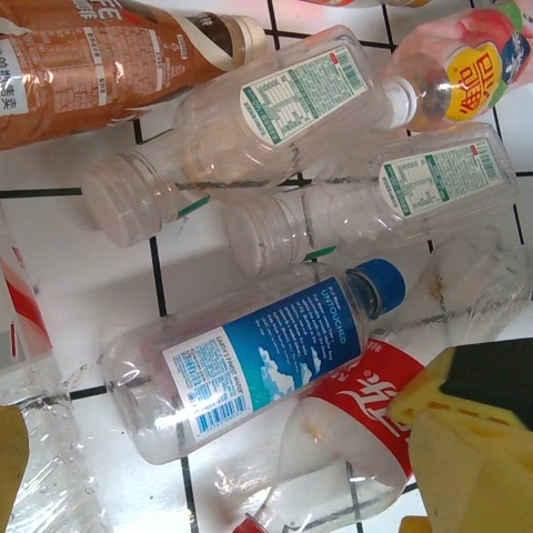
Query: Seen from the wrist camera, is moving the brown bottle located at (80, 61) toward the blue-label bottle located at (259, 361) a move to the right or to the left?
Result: right
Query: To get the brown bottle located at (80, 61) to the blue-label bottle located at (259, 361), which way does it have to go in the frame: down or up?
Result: down
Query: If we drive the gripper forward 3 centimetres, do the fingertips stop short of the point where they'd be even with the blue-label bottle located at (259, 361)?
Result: yes
